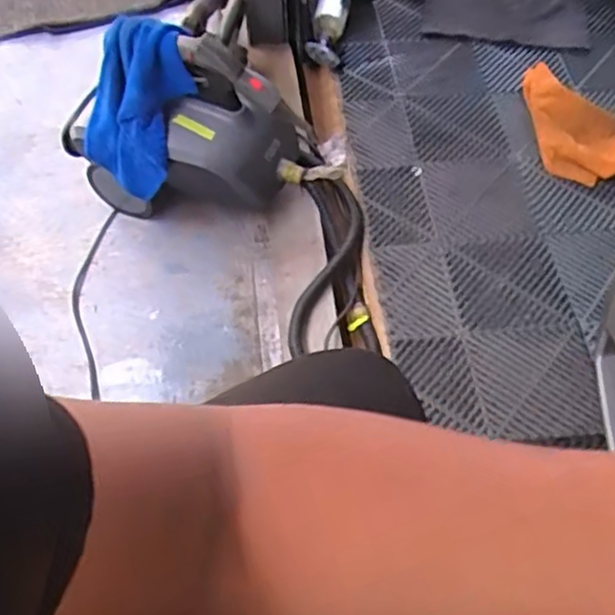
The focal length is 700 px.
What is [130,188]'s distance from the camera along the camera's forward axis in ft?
4.100

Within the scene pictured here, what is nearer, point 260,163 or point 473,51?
point 260,163

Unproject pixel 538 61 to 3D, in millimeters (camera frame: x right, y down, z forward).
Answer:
(515, -549, 1529)

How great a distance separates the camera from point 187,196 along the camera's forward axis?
1299 millimetres

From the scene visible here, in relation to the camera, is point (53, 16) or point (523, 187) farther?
point (53, 16)

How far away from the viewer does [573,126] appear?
1.365 m

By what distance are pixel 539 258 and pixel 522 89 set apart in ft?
1.406

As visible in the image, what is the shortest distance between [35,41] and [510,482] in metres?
1.671

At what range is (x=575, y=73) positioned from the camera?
61.30 inches

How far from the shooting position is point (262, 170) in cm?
124.1

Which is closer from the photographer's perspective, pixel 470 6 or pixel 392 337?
pixel 392 337

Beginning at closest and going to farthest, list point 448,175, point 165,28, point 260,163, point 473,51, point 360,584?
point 360,584, point 165,28, point 260,163, point 448,175, point 473,51

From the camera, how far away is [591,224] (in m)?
1.272

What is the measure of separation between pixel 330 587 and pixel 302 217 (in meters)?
1.045

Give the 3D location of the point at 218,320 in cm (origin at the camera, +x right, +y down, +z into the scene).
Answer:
(-15.6, 2.3, 122.2)

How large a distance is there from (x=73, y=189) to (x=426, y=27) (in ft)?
2.887

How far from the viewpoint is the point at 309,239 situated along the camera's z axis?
1.295 metres

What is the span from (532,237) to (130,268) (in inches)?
29.35

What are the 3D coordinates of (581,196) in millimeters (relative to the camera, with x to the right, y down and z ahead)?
(519, -210, 1309)

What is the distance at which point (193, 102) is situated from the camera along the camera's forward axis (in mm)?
1161

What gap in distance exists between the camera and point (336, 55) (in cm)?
151.9

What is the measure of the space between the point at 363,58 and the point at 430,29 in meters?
0.203

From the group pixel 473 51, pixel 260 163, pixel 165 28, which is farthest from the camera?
pixel 473 51
